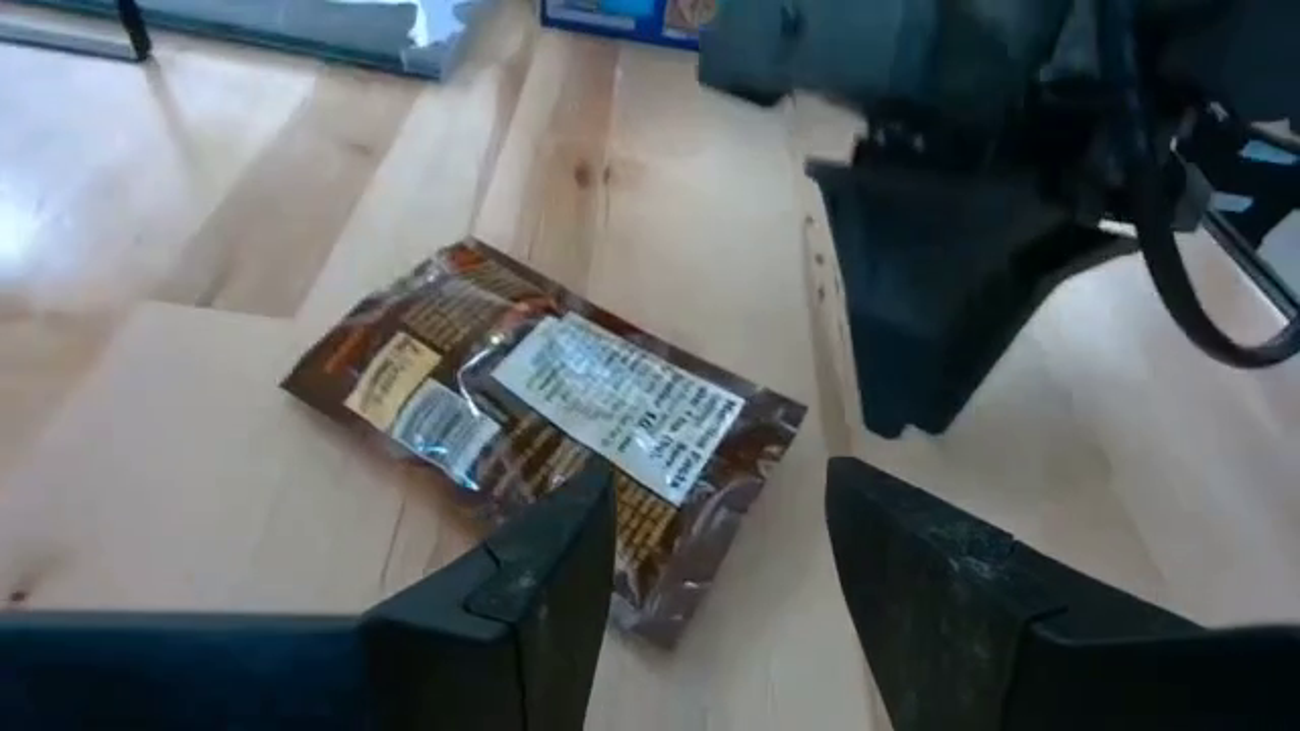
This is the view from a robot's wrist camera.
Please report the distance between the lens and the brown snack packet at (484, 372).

18.5 centimetres

